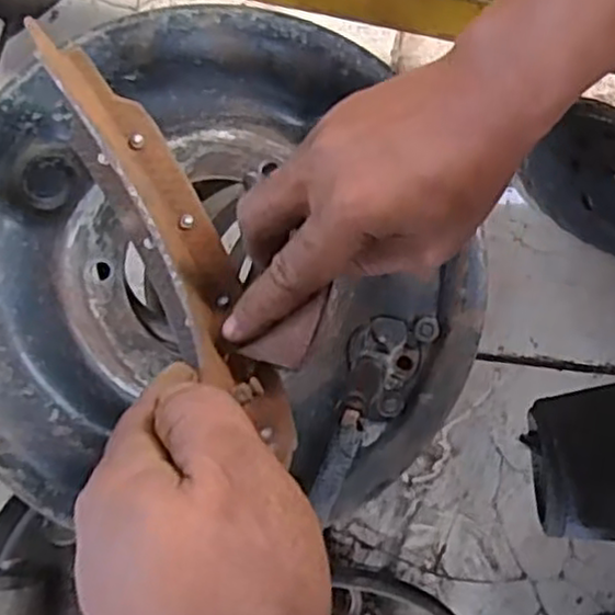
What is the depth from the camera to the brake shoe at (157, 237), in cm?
33.6
